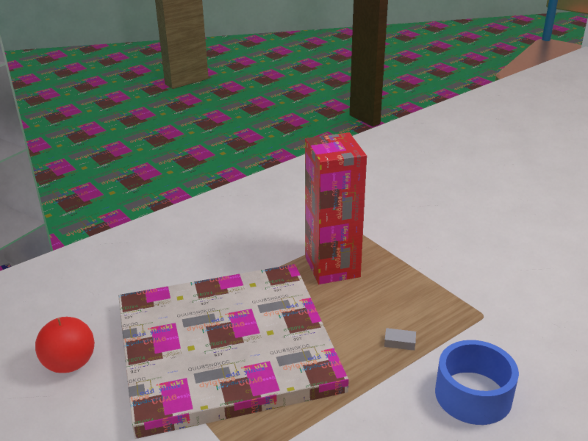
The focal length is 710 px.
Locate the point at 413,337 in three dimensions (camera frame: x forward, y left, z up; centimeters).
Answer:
(92.7, -15.7, -15.4)

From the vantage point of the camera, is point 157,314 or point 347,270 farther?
point 347,270

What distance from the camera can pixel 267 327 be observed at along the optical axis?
931 millimetres

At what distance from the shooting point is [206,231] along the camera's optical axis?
1.164 meters

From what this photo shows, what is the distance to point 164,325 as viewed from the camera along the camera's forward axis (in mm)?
936

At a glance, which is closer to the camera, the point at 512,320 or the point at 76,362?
the point at 76,362

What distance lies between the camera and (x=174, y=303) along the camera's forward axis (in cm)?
97.3

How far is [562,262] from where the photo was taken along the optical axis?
1.083 m

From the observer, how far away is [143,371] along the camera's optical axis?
866 millimetres

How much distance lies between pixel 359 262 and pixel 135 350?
0.346m

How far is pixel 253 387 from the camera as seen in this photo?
842 millimetres

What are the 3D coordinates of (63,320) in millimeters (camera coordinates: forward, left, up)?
(886, 289, -125)

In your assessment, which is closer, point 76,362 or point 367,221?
point 76,362

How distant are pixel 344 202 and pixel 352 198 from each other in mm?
12

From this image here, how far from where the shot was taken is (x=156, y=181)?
251.1cm

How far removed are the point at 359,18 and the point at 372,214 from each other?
5.520 feet

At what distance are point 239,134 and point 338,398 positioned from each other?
2050 mm
